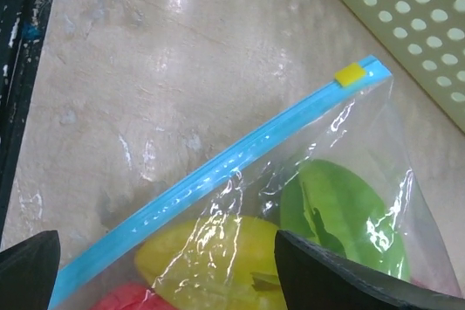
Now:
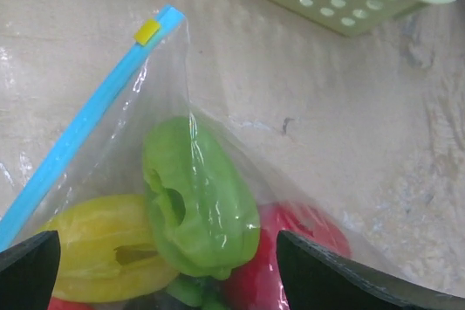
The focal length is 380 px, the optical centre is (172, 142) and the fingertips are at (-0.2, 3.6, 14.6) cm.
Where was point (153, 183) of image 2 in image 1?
[311, 222]
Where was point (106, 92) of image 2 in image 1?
[290, 121]
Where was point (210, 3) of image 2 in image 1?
[350, 51]
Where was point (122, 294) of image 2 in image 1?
out of view
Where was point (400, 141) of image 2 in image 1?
out of view
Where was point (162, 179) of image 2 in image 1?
[325, 222]
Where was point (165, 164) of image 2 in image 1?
[326, 207]
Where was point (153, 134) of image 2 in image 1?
[310, 171]
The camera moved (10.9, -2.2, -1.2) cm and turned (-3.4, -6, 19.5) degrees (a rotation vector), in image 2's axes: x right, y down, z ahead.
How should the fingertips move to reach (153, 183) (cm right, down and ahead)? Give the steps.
Match in image 1: (311, 222)
Lens distortion: small
Corrected for the turn = (311, 222) rotated by (3.4, 6, -19.5) degrees = (372, 143)
Disparity in x = 372 − 153 = 219 px
Pixels from centre = 372 − 172 = 200 px
Depth = (focal length × move right − pixels from centre × move ahead) ÷ disparity = (380 × 10.9 − 200 × (-1.2)) ÷ 219 = (4142 − (-240)) ÷ 219 = 4382 ÷ 219 = 20.0 cm
Right of the camera = (x − centre x) × depth ÷ focal length = (153 − 172) × 20.0 ÷ 380 = -1.0 cm
Down from the camera = (y − centre y) × depth ÷ focal length = (183 − 142) × 20.0 ÷ 380 = 2.2 cm
From the fingertips = (right, down, depth) − fingertips = (-1.0, 2.2, 20.0) − (-0.2, 3.6, 14.6) = (-0.8, -1.4, 5.4) cm
Would closing now pinch that exact spot? no
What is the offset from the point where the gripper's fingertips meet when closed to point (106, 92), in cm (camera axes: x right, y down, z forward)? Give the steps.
Match in image 1: (290, 121)
Lens distortion: small
Corrected for the turn = (290, 121) rotated by (3.4, 6, -19.5) degrees = (317, 50)
Disparity in x = 317 − 106 = 211 px
Pixels from centre = 317 − 172 = 145 px
Depth = (focal length × move right − pixels from centre × move ahead) ÷ disparity = (380 × 10.9 − 145 × (-1.2)) ÷ 211 = (4142 − (-174)) ÷ 211 = 4316 ÷ 211 = 20.5 cm
Right of the camera = (x − centre x) × depth ÷ focal length = (106 − 172) × 20.5 ÷ 380 = -3.6 cm
Down from the camera = (y − centre y) × depth ÷ focal length = (92 − 142) × 20.5 ÷ 380 = -2.7 cm
From the fingertips = (right, down, depth) − fingertips = (-3.6, -2.7, 20.5) − (-0.2, 3.6, 14.6) = (-3.4, -6.3, 5.9) cm
Would closing now pinch that exact spot? no
